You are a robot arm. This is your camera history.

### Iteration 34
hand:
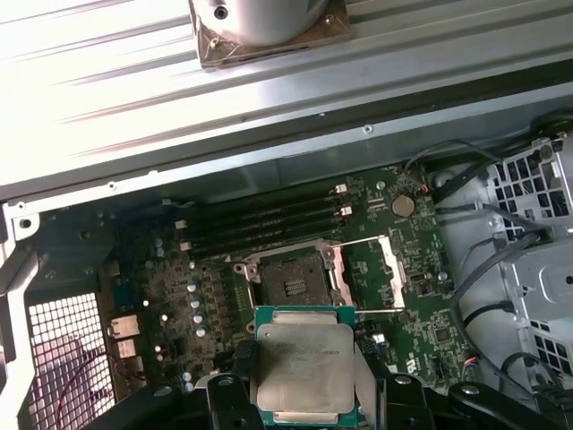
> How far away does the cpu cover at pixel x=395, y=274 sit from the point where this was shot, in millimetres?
325 millimetres
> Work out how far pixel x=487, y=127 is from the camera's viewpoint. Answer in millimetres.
277 millimetres
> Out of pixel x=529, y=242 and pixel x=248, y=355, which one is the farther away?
pixel x=529, y=242

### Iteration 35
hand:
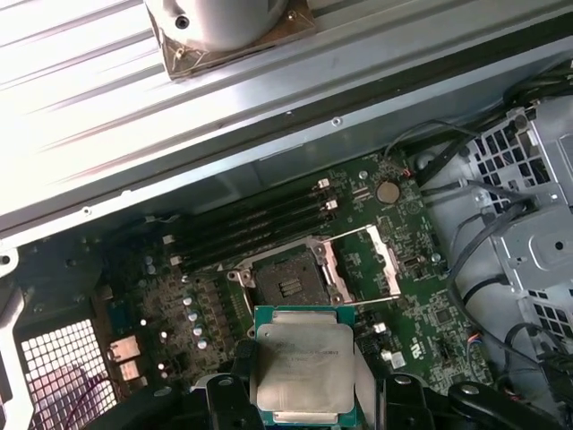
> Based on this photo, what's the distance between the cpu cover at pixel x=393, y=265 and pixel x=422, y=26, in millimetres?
247 millimetres
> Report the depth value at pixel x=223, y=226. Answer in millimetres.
330 millimetres
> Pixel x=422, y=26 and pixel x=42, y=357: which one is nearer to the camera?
pixel x=42, y=357

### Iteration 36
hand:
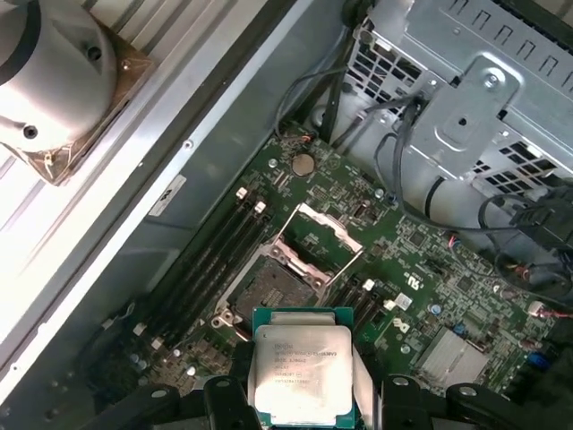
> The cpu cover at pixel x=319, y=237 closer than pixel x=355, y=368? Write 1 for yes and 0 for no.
0

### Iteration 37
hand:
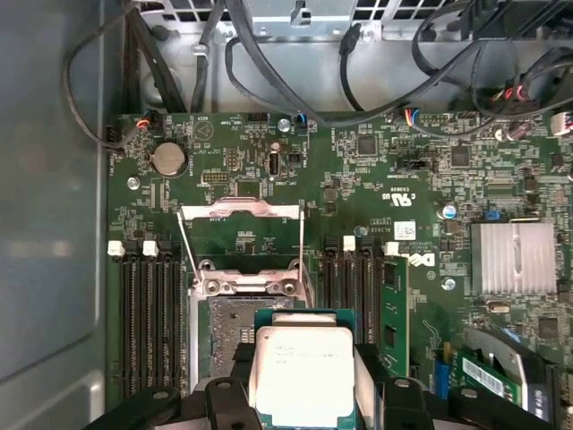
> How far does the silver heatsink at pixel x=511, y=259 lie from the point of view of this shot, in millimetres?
206 millimetres
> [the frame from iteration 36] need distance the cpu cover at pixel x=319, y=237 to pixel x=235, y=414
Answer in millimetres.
235 millimetres
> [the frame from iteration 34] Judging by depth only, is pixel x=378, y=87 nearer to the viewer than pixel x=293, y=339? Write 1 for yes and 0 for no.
0
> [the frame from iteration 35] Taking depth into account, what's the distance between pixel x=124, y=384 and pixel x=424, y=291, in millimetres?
274 millimetres
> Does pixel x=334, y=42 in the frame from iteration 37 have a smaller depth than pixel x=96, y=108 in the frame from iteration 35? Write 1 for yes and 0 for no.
1
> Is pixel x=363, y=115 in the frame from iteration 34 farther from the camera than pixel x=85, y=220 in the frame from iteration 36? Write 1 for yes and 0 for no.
0
